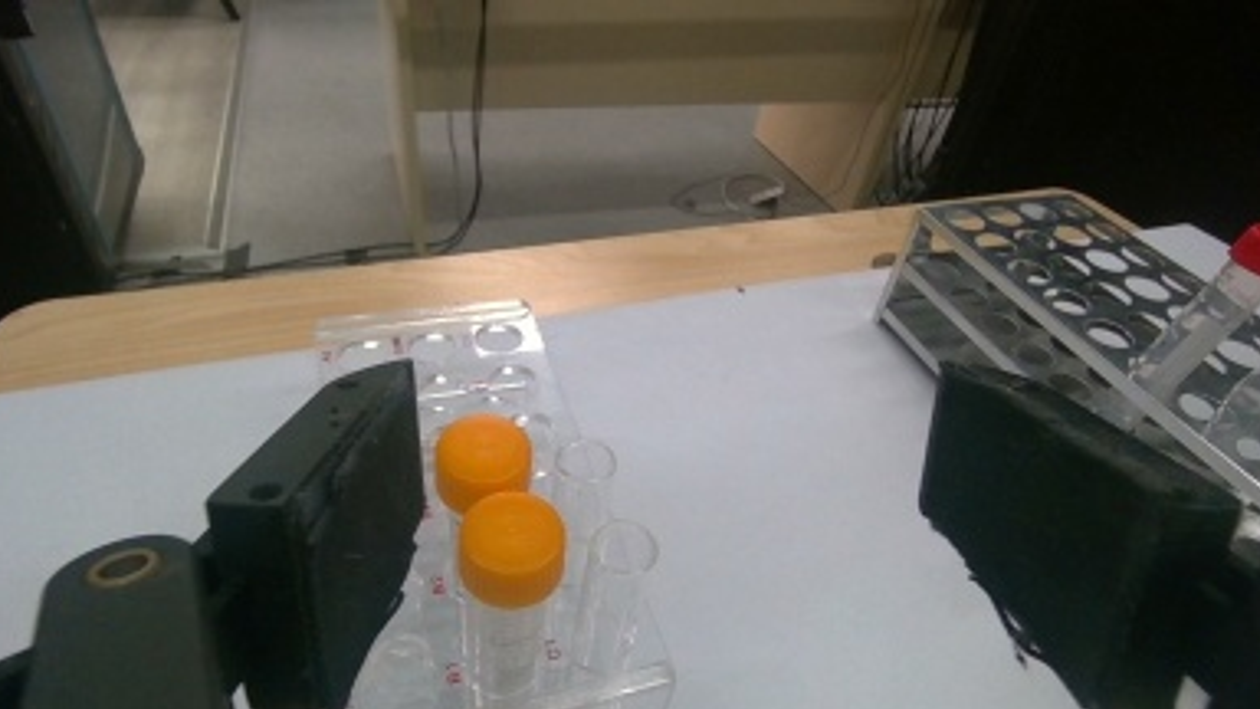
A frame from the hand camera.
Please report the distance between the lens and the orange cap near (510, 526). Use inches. 5.4 in
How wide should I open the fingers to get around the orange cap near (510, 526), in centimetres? 1.9 cm
